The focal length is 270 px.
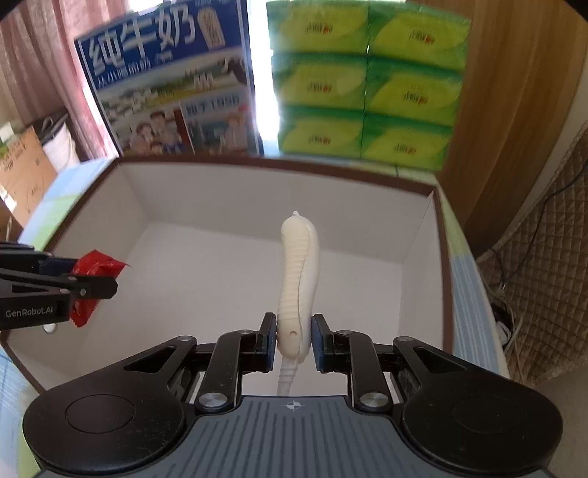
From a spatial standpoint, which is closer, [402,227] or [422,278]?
[422,278]

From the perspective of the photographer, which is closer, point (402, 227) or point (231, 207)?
point (402, 227)

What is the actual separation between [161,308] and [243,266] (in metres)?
0.107

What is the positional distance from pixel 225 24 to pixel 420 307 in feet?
1.240

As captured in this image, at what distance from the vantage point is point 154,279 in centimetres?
30.2

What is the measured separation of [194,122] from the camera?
0.349 metres

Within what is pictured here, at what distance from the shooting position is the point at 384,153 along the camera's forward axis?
385 millimetres

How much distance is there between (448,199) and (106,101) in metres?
0.754

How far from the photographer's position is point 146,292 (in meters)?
0.292

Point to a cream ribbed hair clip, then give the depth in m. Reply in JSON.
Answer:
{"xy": [298, 271], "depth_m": 0.153}

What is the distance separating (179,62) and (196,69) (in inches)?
1.02

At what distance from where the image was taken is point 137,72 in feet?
0.849

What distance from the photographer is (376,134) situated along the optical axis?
36.5 centimetres

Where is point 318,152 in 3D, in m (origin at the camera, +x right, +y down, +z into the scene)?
(0.041, -0.160, 0.415)

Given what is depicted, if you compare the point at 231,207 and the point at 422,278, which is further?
the point at 231,207

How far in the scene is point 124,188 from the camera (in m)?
0.291

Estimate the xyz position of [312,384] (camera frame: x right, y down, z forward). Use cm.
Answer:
(1.7, 11.5, 22.5)

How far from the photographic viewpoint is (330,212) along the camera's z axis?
0.855 ft
